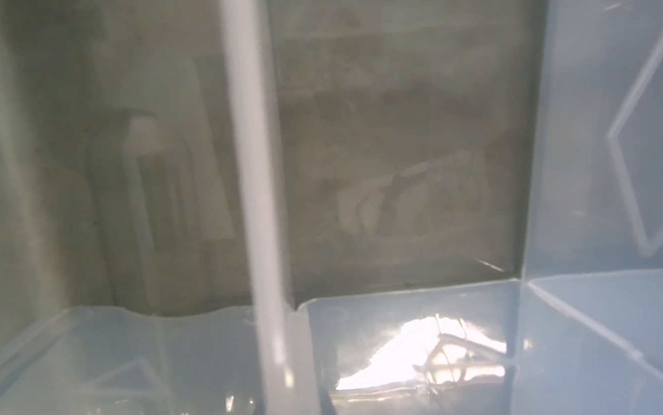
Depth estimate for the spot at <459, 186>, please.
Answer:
It's about 13.2 centimetres away.
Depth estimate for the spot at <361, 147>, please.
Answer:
It's about 12.4 centimetres away.
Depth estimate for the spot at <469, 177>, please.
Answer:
It's about 13.1 centimetres away.
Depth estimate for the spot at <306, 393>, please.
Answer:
It's about 8.9 centimetres away.
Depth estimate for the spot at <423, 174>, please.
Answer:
It's about 13.0 centimetres away.
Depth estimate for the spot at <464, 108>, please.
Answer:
It's about 12.4 centimetres away.
